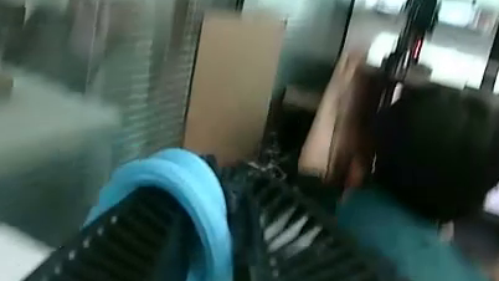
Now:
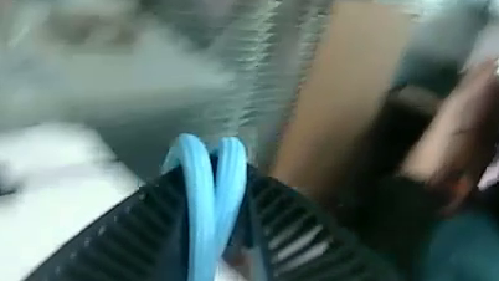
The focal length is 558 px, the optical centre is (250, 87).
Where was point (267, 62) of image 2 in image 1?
[153, 90]
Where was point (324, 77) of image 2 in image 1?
[210, 95]
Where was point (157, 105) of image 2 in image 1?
[43, 153]
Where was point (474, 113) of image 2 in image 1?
[351, 102]
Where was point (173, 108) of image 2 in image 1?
[61, 154]
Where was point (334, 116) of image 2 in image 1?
[227, 130]
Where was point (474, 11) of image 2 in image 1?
[336, 10]
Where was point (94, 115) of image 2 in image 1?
out of view
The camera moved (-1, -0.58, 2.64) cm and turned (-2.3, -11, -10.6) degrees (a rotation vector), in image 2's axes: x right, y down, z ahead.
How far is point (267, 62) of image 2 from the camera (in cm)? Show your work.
Match in image 1: (153, 90)
Lens distortion: small
Corrected for the turn = (153, 90) rotated by (2.3, 11, 10.6) degrees = (264, 60)
Shift in x = 264 - 267 = -3 px, too small to triangulate
Depth by eye ≈ 114.1 cm
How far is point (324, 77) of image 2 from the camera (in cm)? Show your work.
Match in image 1: (210, 95)
Lens distortion: small
Corrected for the turn = (210, 95) rotated by (2.3, 11, 10.6) degrees = (318, 75)
Shift in x = 318 - 324 = -6 px, too small to triangulate
Depth by eye ≈ 128.0 cm
